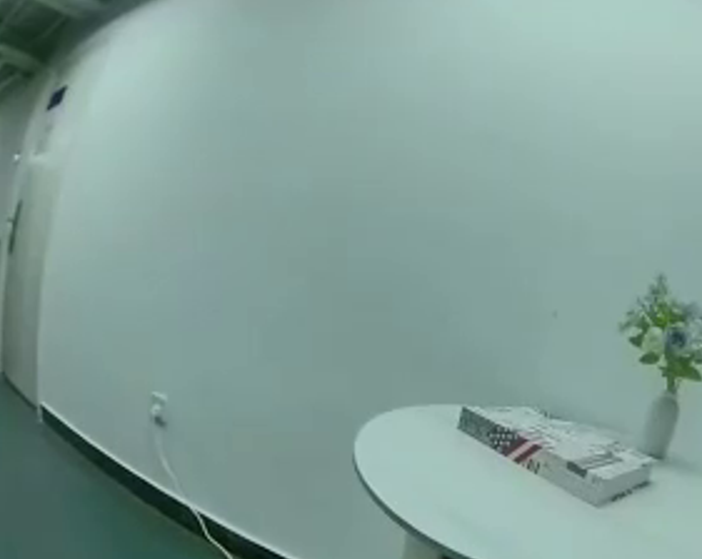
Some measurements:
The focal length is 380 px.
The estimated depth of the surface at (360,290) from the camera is 98.2cm.
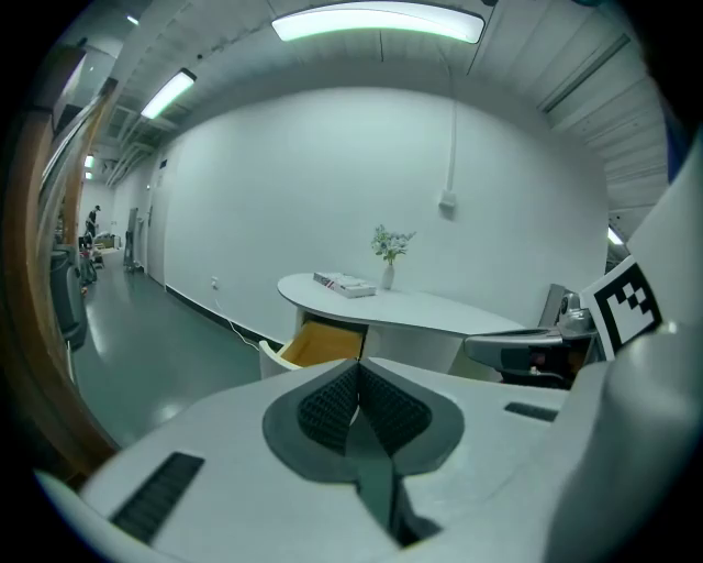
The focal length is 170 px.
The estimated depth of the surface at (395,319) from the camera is 48.2cm.
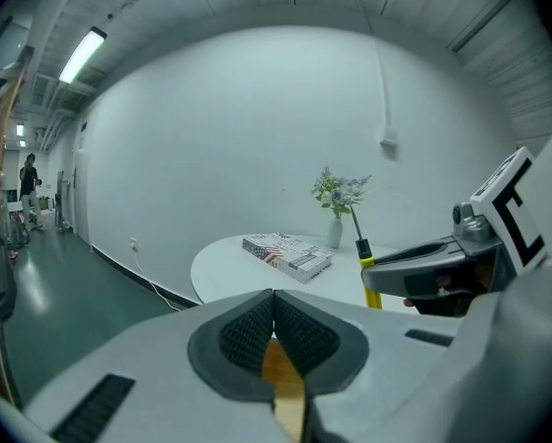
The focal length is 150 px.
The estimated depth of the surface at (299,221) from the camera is 76.0cm.
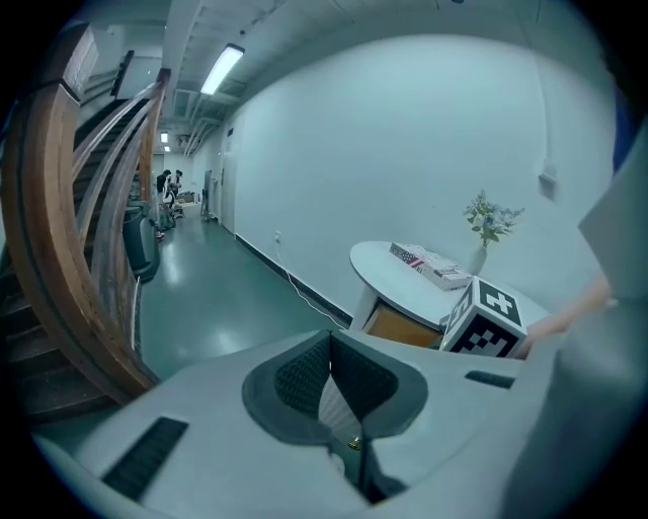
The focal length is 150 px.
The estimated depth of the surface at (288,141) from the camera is 115.9cm.
